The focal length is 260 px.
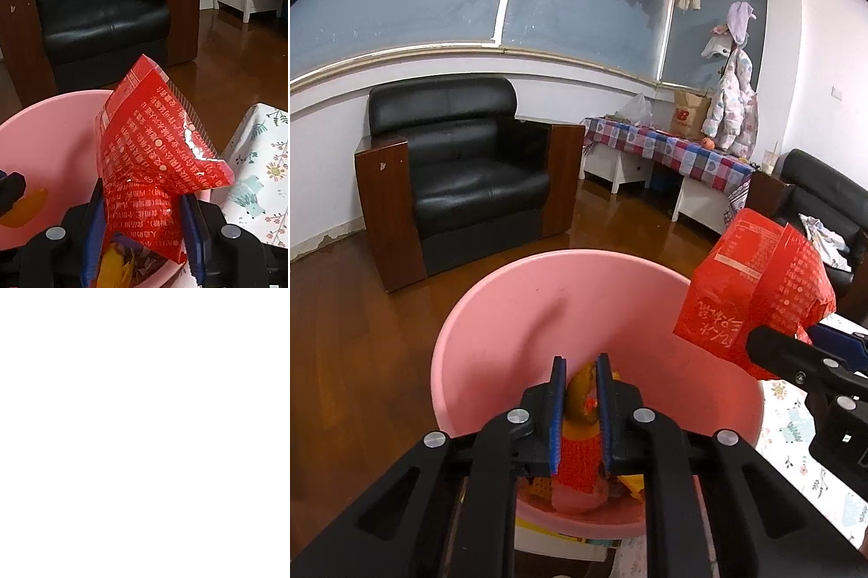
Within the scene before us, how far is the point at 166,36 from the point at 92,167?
3.027 feet

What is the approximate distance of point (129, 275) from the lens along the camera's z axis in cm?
23.2

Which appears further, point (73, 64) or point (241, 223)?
point (73, 64)

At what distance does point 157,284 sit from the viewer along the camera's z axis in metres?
0.138

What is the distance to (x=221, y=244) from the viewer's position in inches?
2.93

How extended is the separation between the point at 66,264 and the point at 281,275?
2.59 inches

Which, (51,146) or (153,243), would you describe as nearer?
(153,243)

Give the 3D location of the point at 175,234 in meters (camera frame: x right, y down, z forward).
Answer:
(0.013, 0.038, 0.102)

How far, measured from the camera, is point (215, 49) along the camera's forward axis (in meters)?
1.383

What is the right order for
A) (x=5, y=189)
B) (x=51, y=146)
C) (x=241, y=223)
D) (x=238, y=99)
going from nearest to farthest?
(x=5, y=189) < (x=241, y=223) < (x=51, y=146) < (x=238, y=99)

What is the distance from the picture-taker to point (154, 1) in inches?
40.60

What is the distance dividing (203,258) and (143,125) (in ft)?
0.179

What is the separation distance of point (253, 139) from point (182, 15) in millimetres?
967

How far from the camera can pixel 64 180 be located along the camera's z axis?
0.310 metres

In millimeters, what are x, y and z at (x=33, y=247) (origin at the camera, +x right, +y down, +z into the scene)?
(-34, 32, 70)

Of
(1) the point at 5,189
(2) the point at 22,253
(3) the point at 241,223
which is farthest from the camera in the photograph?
(3) the point at 241,223

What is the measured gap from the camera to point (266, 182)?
0.218m

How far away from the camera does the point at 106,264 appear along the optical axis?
9.88 inches

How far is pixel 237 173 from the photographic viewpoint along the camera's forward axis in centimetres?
23.0

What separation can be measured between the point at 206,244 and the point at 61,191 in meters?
0.269

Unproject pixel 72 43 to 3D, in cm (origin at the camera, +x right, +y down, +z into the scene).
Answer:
(-27.5, -38.3, 90.7)

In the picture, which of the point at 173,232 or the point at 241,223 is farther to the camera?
the point at 241,223
